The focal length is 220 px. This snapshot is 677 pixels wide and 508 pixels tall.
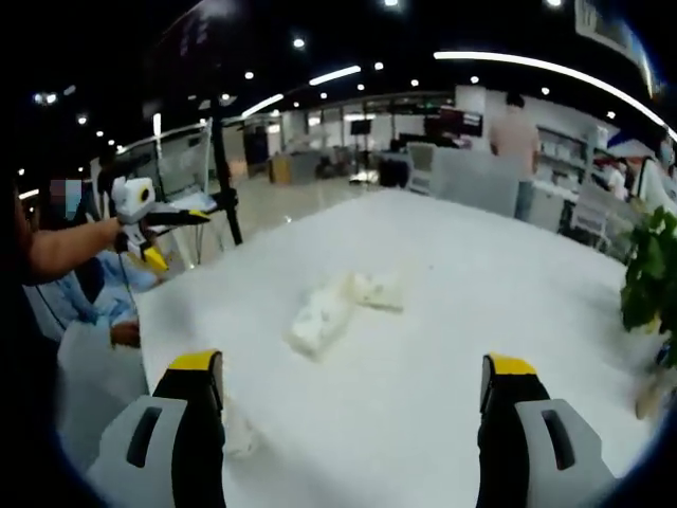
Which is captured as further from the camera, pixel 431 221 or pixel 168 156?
pixel 168 156

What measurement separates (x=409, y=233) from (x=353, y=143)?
5.41 metres

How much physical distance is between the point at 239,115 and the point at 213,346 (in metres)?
6.37

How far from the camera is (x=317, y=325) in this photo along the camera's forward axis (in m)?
0.28

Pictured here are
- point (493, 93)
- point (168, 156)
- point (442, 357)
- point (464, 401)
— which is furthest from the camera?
point (168, 156)

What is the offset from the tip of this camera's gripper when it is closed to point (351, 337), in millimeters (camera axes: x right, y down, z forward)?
(-8, 68, 205)

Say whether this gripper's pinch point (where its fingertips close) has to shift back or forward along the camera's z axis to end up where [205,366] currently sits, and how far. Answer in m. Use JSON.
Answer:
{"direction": "back", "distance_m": 0.048}

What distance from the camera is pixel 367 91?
451.9cm

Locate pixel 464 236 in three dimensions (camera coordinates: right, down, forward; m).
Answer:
(0.357, -0.064, 0.630)

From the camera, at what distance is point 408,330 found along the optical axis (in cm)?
33.5

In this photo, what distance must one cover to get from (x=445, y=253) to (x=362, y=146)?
5.40 meters

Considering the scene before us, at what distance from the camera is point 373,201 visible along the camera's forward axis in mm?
963

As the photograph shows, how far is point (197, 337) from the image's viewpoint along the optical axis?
31.9cm

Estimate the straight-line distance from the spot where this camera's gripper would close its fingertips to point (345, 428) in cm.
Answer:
16.3

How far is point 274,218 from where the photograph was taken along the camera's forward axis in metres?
3.18

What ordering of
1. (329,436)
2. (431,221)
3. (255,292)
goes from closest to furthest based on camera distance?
(329,436) → (255,292) → (431,221)

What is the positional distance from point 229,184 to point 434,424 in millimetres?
824

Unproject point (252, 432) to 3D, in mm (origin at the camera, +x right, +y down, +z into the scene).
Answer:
(-118, 212, 190)

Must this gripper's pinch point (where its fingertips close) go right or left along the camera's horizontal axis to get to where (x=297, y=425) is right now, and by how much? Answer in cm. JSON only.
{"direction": "left", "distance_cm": 7.3}

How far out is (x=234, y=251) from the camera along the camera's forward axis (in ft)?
1.98

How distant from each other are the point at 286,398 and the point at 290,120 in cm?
612.4

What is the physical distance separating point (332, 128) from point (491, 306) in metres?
5.83

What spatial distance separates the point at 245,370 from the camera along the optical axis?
0.892ft

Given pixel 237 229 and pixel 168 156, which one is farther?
pixel 168 156

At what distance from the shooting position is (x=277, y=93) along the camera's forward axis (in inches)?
168.74

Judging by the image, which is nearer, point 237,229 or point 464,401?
point 464,401

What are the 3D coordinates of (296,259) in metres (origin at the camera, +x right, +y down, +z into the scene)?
(-0.131, 0.007, 0.548)
